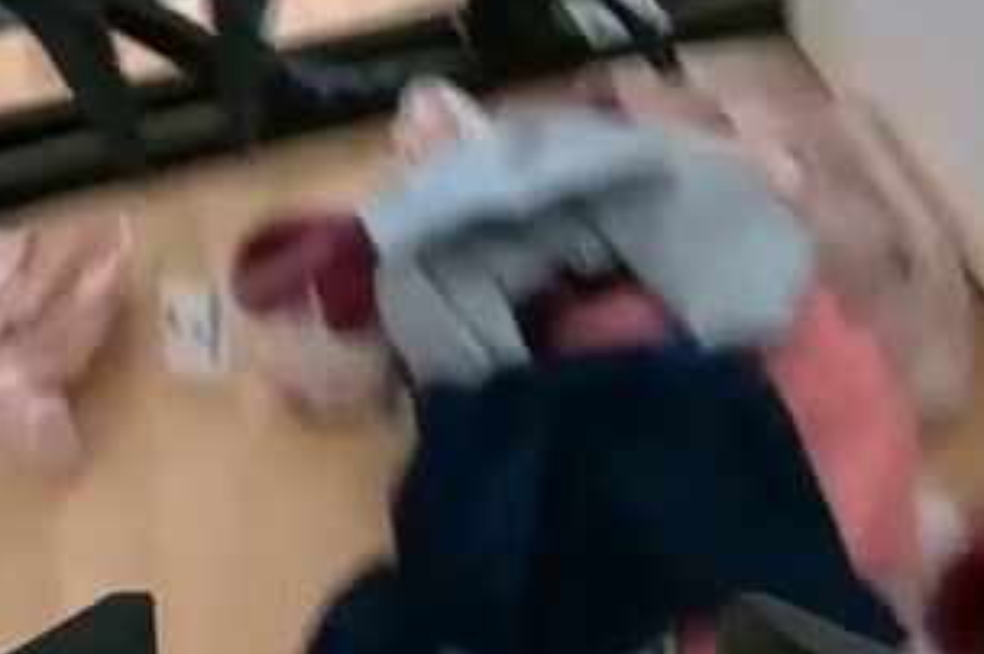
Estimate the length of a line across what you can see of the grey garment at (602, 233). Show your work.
Real size: about 16.0 cm
Opposite edges: (380, 263), (784, 210)
Size in the image = sqrt((784 - 380)^2 + (263 - 210)^2) = 407 px
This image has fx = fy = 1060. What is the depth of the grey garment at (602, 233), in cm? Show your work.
Distance = focal length * real size / size in the image = 1060 * 16.0 / 407 = 41.7 cm
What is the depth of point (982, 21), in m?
0.41
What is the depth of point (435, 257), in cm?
42.4
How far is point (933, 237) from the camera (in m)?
0.48
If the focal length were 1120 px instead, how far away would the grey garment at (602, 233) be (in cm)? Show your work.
Distance = focal length * real size / size in the image = 1120 * 16.0 / 407 = 44.0 cm
